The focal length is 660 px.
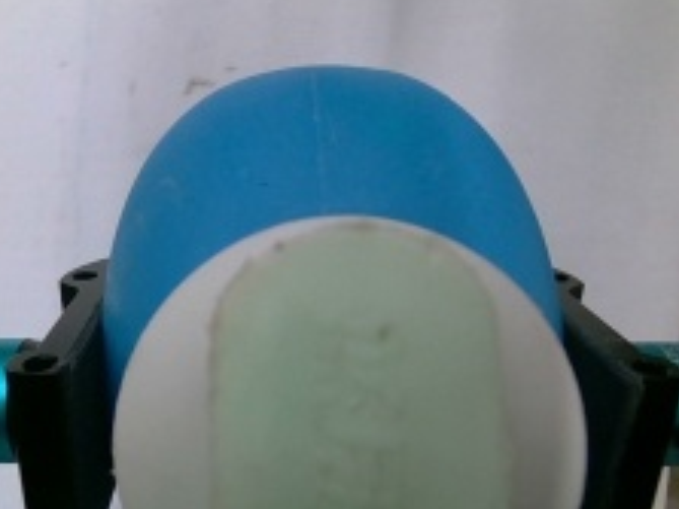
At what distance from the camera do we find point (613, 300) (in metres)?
0.33

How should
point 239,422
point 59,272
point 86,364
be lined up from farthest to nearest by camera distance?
point 59,272
point 86,364
point 239,422

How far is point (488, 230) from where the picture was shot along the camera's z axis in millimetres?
84

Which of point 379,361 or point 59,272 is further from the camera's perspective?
point 59,272

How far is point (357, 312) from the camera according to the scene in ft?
0.21

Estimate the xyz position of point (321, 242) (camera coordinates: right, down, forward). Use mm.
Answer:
(-2, -1, 66)

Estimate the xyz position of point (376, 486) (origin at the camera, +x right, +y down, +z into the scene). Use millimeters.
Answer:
(3, 22, 62)

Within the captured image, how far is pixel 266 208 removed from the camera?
77 millimetres

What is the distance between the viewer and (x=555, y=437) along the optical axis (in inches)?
2.79

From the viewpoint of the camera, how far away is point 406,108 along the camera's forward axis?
0.09 meters

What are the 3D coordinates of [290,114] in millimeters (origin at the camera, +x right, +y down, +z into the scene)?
(-7, -18, 86)

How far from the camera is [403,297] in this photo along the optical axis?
2.56 inches

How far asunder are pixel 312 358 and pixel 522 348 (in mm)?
22

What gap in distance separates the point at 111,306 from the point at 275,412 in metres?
0.04

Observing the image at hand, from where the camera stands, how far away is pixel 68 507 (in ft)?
0.26

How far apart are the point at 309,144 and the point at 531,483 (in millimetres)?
45

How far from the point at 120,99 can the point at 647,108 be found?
0.25 m

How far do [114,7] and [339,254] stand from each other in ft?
1.02

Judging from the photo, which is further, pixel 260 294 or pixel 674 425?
pixel 674 425

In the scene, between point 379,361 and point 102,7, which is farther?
point 102,7

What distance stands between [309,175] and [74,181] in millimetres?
282

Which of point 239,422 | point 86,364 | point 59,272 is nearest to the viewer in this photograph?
point 239,422

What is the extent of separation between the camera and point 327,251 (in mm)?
65
